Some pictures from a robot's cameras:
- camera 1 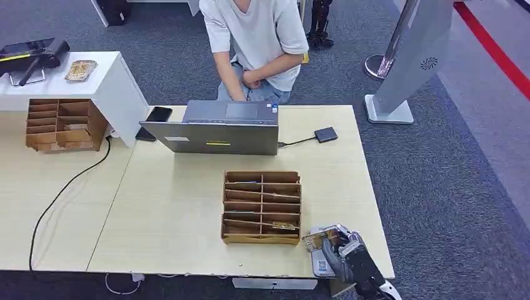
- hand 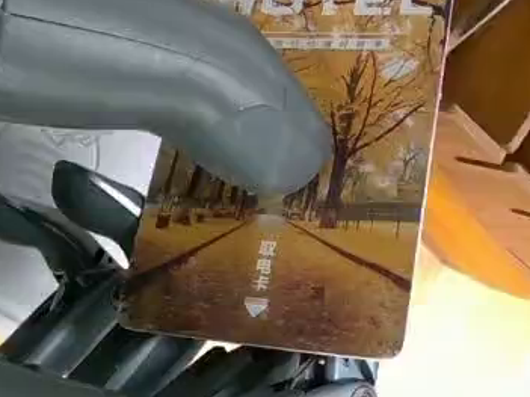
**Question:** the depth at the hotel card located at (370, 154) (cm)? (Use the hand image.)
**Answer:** 12.5

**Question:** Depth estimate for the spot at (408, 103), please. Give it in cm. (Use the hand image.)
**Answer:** 12.6

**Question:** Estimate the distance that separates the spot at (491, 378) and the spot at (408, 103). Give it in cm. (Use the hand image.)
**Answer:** 29.0

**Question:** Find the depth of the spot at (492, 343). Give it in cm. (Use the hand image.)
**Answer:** 36.2

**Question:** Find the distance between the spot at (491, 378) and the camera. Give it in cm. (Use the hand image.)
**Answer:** 36.6

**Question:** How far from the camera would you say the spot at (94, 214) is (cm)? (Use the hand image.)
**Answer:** 14.9

